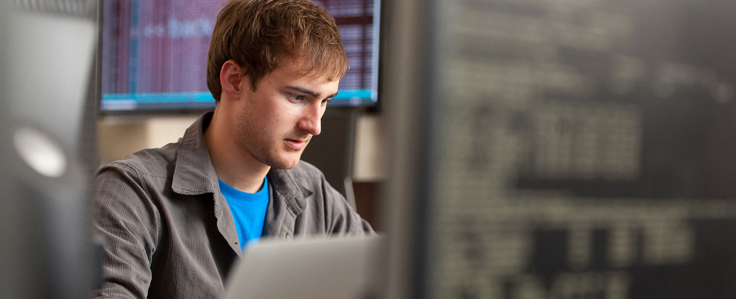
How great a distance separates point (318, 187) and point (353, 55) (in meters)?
0.58

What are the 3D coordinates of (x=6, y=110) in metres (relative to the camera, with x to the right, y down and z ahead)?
(-0.20, -0.02, 0.32)

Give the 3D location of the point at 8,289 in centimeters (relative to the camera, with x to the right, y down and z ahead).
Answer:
(-20, 8, 32)

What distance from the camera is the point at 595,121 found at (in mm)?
324

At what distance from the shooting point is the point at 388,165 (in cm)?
28

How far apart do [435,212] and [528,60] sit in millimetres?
94

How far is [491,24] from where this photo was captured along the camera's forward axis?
283 millimetres

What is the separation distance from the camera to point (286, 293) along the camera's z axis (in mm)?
477

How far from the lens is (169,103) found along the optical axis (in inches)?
74.0

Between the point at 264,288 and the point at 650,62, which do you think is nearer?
the point at 650,62

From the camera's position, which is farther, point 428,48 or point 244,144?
point 244,144

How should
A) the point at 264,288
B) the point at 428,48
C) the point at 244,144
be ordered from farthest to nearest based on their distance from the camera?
the point at 244,144
the point at 264,288
the point at 428,48

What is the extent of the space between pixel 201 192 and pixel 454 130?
2.51 feet

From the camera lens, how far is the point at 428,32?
268 millimetres

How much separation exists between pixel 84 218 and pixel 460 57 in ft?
0.79

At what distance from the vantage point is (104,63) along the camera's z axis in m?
1.97

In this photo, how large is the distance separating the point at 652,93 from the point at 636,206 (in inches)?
2.7

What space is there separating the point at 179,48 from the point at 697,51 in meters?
1.73

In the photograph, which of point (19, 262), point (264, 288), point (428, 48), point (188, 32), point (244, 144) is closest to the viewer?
point (428, 48)

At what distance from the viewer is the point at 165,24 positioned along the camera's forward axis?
189 centimetres

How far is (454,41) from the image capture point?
271mm

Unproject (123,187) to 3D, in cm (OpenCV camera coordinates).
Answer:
(-38, 6, 91)
